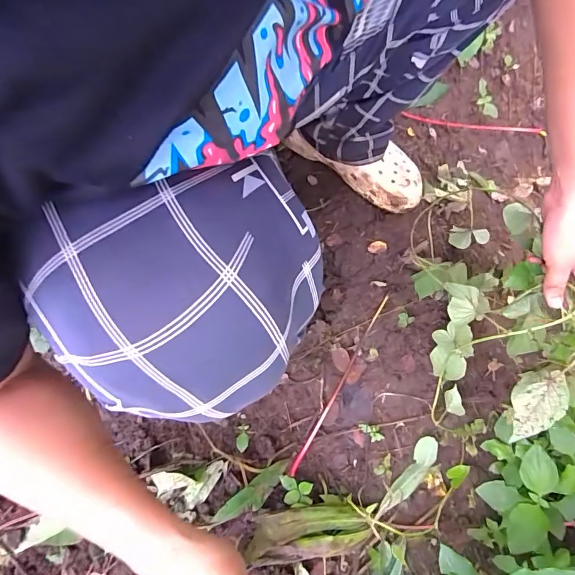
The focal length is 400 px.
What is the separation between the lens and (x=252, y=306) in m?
0.209

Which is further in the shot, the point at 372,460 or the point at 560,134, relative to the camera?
the point at 372,460

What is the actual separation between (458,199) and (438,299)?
228mm

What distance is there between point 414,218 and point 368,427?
13.80 inches

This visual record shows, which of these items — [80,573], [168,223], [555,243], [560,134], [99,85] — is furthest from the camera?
[80,573]

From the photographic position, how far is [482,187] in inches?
30.43

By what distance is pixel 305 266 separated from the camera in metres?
0.266

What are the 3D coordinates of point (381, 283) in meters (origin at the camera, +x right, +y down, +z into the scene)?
(0.150, -0.005, 0.605)

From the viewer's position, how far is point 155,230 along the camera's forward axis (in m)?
0.217

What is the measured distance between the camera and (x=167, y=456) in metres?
0.548

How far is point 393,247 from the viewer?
2.092ft

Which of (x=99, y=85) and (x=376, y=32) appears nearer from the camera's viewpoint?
(x=99, y=85)

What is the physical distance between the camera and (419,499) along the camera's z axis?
20.09 inches

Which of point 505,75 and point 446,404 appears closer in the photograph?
point 446,404

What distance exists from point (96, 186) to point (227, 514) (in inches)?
17.81

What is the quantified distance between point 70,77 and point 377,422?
1.711ft

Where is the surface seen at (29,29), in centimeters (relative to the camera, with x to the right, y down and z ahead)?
(-8.5, -8.6, 15.5)

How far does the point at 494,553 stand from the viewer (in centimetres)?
45.2

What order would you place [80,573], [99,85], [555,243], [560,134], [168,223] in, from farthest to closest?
[80,573] → [555,243] → [560,134] → [168,223] → [99,85]

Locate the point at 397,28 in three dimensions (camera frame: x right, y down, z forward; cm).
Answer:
(10.8, -24.4, 38.7)

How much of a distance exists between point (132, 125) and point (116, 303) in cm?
8.0

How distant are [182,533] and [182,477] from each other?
0.520ft

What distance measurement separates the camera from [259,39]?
0.206 meters
